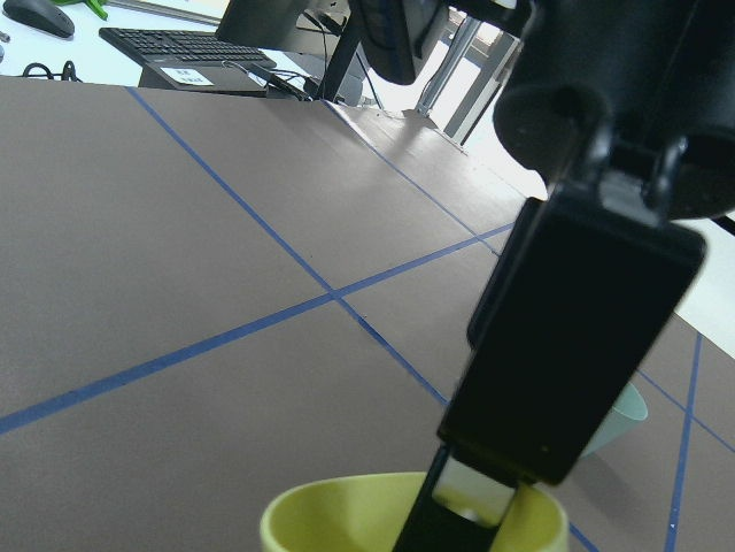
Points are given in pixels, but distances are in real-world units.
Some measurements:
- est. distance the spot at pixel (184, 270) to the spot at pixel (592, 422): 43 cm
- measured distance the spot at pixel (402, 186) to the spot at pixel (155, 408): 62 cm
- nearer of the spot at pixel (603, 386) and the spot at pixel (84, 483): the spot at pixel (603, 386)
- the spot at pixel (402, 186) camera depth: 90 cm
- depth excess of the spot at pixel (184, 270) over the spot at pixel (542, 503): 34 cm
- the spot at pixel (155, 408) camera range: 36 cm
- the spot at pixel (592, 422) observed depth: 10 cm
